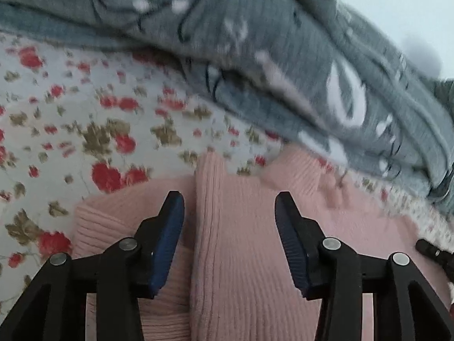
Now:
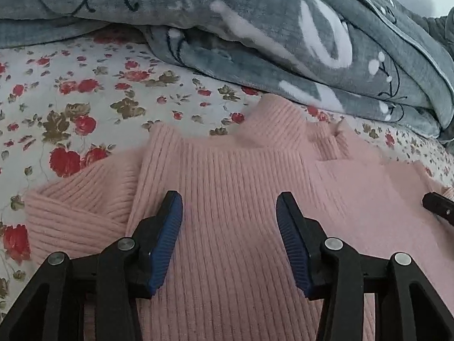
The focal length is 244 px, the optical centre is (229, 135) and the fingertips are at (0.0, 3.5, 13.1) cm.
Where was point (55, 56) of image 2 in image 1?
[95, 65]
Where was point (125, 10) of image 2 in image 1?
[176, 40]
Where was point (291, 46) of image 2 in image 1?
[315, 103]
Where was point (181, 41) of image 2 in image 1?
[218, 79]
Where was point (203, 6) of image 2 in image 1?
[249, 53]
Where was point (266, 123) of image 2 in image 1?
[288, 170]
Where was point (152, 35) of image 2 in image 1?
[191, 67]
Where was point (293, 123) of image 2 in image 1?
[310, 174]
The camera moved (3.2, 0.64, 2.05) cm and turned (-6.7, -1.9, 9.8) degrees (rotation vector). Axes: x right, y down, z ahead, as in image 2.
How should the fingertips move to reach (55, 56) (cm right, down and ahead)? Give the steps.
Same point in image 1: (95, 65)
Lens distortion: too large to triangulate
Estimated depth ≈ 18.5 cm
Right of the camera ≈ -17.0 cm
Down from the camera ≈ -7.7 cm
From the fingertips = (right, down, depth) - fingertips = (-17.0, -7.7, 18.5) - (0.0, 3.5, 13.1) = (-17.0, -11.2, 5.4) cm
Between the fingers? no
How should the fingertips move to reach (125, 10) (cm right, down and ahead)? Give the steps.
Same point in image 1: (176, 40)
Lens distortion: too large to triangulate
Estimated depth ≈ 18.0 cm
Right of the camera ≈ -9.1 cm
Down from the camera ≈ -11.0 cm
From the fingertips = (right, down, depth) - fingertips = (-9.1, -11.0, 18.0) - (0.0, 3.5, 13.1) = (-9.1, -14.5, 4.9) cm
Between the fingers? no
